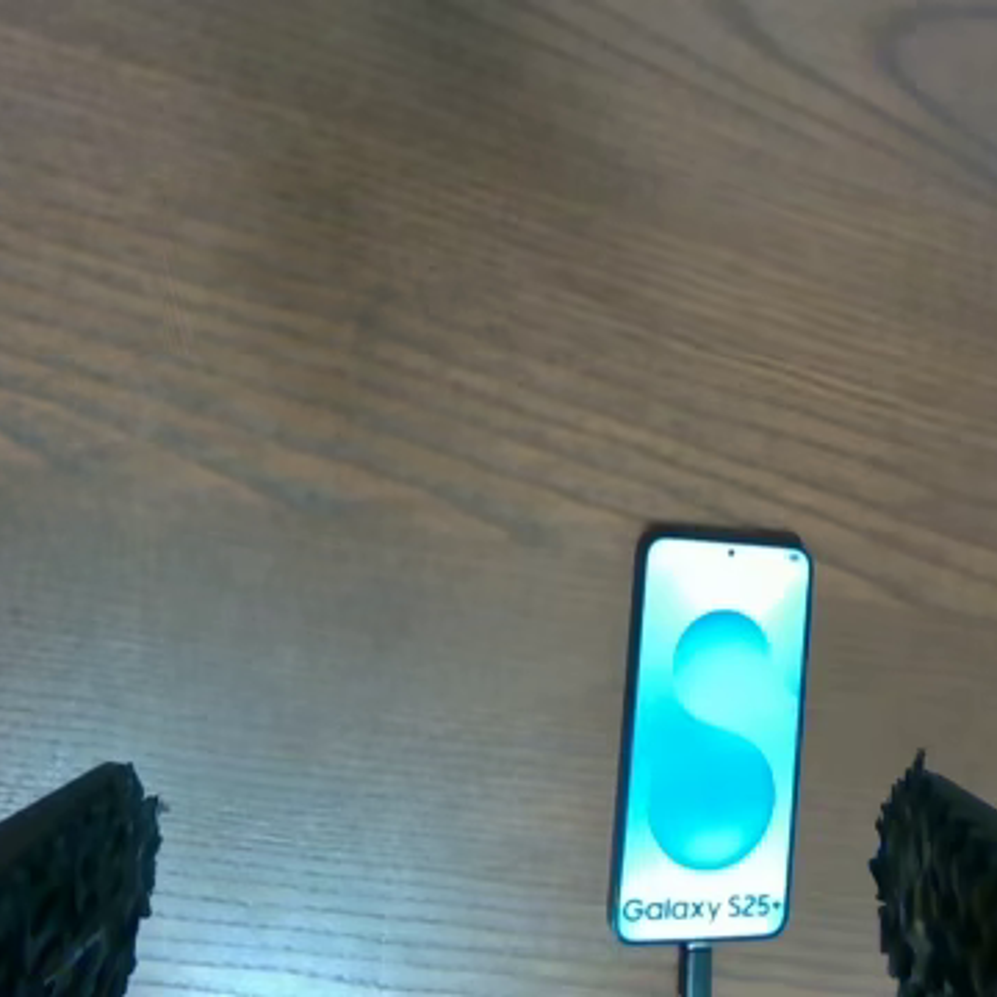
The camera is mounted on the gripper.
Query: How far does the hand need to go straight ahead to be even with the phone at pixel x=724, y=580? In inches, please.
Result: Depth-wise, along the approach, the phone at pixel x=724, y=580 lies in front of the fingers by 9.2 inches.
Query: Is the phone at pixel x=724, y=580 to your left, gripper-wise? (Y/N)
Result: N
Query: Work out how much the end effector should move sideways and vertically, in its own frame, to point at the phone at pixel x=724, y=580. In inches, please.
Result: In the gripper frame, pointing the fingers straight at the phone at pixel x=724, y=580 calls for a shift of 3.1 inches to the right and 4.4 inches down.
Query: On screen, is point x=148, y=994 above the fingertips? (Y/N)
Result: N.
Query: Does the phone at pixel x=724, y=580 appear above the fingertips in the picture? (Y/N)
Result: Y.
